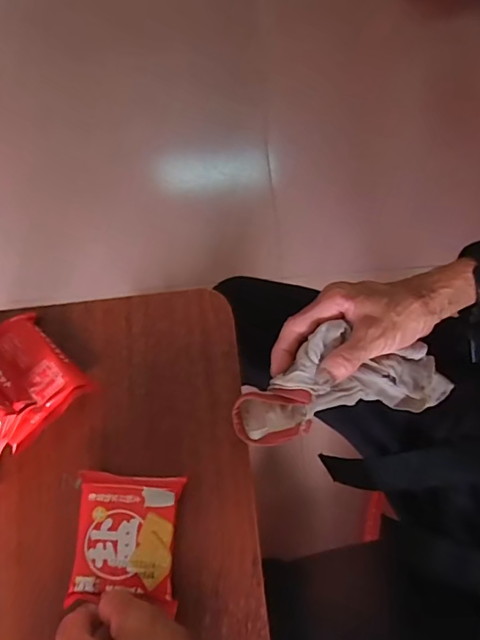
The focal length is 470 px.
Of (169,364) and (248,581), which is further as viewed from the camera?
(169,364)

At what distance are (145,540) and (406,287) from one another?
0.885 feet

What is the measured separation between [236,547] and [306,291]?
9.49 inches

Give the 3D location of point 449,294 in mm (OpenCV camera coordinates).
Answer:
(159, -20, 359)

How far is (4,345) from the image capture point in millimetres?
385

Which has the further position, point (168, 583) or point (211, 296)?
point (211, 296)

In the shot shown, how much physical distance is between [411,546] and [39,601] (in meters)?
0.303

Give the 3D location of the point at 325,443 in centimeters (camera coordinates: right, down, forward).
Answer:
(9.2, 13.3, 50.9)

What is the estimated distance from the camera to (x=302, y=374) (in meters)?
0.358

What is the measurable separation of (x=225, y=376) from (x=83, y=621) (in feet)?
0.626

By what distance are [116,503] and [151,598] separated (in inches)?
2.71

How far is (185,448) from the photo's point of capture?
0.375 m

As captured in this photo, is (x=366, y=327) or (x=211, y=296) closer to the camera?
(x=366, y=327)

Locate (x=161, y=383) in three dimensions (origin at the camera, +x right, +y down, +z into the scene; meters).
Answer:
(-0.065, 0.052, 0.392)

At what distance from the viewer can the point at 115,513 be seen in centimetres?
34.4

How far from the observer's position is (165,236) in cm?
212.0

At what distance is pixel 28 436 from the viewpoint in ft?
1.230

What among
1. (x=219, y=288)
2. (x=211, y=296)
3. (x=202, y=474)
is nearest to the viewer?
(x=202, y=474)

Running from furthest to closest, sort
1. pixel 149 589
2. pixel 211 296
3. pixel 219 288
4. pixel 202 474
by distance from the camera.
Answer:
pixel 219 288 → pixel 211 296 → pixel 202 474 → pixel 149 589

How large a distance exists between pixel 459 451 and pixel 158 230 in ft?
6.173

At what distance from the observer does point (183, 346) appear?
400 millimetres

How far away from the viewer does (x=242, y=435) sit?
0.370m

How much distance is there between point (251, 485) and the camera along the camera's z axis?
0.368 m
